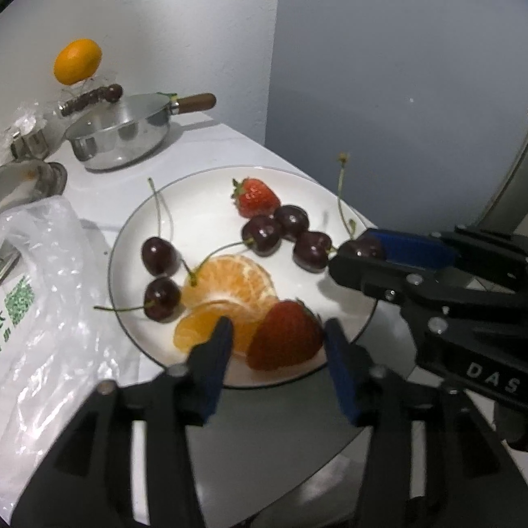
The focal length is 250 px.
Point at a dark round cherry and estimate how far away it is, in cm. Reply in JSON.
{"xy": [292, 217], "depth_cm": 18.3}
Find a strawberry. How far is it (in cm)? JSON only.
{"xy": [254, 198], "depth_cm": 19.3}
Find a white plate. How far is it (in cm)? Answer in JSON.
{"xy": [204, 222], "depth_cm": 20.4}
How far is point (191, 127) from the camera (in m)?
0.359
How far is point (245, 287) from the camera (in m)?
0.143
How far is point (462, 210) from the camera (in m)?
0.284
